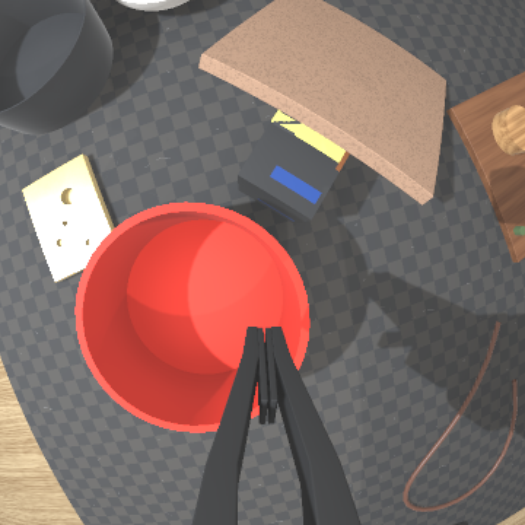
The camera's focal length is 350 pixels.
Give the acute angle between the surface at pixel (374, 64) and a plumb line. 62°
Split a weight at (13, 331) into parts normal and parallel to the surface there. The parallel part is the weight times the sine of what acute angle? 0°
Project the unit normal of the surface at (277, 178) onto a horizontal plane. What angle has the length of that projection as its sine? 0°
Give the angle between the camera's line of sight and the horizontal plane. 85°
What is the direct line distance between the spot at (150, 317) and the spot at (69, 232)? 3.7 inches
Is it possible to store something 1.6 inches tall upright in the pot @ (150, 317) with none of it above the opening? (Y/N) Y
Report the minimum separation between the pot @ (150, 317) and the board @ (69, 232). 0.3 inches
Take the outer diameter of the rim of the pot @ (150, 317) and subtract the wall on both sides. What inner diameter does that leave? 4.8 inches
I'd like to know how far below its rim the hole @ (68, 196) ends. 0.3 inches
